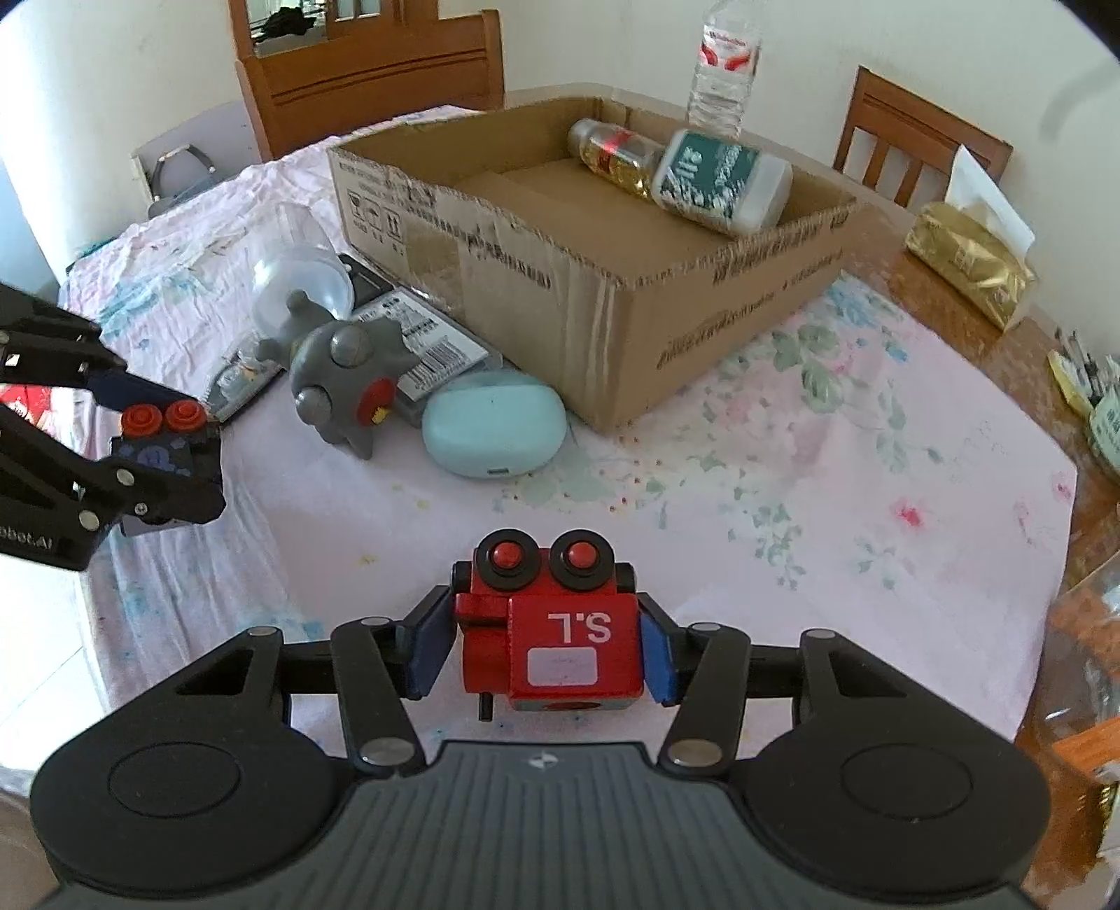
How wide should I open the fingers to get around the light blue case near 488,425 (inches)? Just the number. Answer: 2.3
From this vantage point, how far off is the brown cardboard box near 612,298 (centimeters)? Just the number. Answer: 16.5
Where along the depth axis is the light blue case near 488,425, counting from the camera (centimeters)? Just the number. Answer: 20.1
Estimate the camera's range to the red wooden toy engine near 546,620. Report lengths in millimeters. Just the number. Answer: 123
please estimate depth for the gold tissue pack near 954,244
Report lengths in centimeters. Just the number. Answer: 32.4
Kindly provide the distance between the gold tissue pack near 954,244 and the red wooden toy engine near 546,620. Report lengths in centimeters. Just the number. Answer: 49.2
